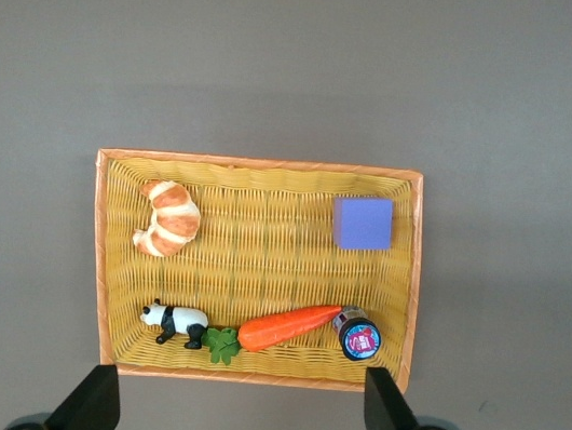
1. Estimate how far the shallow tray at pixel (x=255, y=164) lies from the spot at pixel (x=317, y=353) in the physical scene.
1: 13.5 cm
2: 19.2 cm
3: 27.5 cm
3
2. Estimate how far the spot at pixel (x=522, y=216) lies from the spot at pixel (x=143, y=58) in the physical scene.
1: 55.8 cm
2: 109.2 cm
1
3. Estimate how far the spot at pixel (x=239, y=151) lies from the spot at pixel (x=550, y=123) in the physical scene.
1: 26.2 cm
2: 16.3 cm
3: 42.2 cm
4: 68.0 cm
3
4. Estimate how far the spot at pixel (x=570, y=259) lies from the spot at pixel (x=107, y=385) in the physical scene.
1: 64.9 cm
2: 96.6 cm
1
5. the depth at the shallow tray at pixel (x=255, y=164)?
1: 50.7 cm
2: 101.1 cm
1
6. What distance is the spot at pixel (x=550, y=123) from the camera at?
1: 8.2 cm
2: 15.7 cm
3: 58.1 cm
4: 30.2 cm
3
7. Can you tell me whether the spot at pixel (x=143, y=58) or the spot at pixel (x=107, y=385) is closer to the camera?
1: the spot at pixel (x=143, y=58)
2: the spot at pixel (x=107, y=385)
2
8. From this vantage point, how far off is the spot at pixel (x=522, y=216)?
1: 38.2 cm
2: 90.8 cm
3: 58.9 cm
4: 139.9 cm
3
